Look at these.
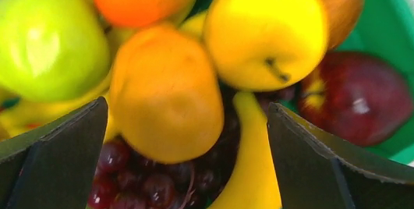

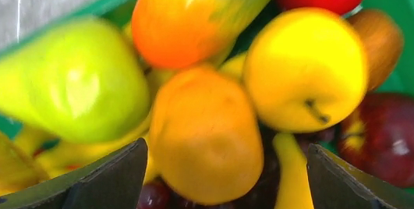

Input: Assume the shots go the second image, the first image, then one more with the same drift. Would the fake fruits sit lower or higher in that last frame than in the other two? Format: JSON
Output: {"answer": "higher"}
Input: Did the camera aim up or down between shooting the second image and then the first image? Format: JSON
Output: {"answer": "down"}
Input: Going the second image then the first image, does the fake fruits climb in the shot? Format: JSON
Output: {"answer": "yes"}
